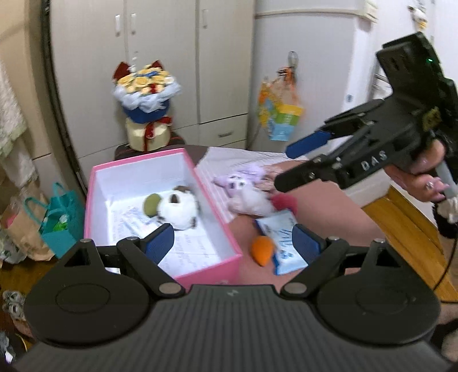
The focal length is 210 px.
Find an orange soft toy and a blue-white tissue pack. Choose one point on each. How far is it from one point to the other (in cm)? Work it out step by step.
Orange soft toy: pixel (262, 251), depth ≈ 34.8 cm
Blue-white tissue pack: pixel (282, 240), depth ≈ 37.3 cm
Gap across the image ≈ 4.2 cm
Depth gap = 37.3 − 34.8 = 2.5 cm
Total distance = √(gap across the image² + depth gap²) = √(4.2² + 2.5²) = 4.9 cm
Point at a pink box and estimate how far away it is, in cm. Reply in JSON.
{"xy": [200, 183], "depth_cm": 36.9}
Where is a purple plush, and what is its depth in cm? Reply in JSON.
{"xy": [243, 183], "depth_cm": 47.9}
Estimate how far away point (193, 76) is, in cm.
100.8
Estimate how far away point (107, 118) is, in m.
0.876
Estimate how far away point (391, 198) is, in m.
1.444
